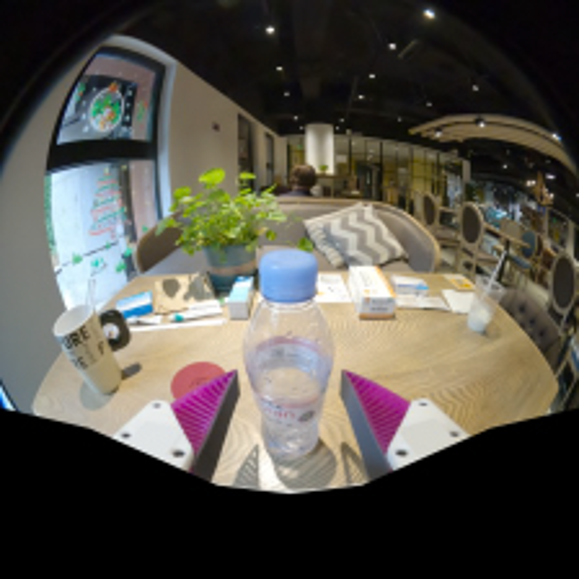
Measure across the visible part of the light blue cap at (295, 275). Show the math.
Real span ≈ 3.0 cm
Edges: (259, 275), (316, 275)
Apparent span = 316 - 259 = 57 px
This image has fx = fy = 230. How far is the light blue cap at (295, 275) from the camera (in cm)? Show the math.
Depth = focal length * real span / apparent span = 230 * 3.0 / 57 = 12.1 cm
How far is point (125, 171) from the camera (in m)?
1.08
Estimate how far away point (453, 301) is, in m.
0.49
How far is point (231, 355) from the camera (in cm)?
35.4
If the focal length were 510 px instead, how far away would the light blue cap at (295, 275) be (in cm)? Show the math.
Depth = focal length * real span / apparent span = 510 * 3.0 / 57 = 26.8 cm
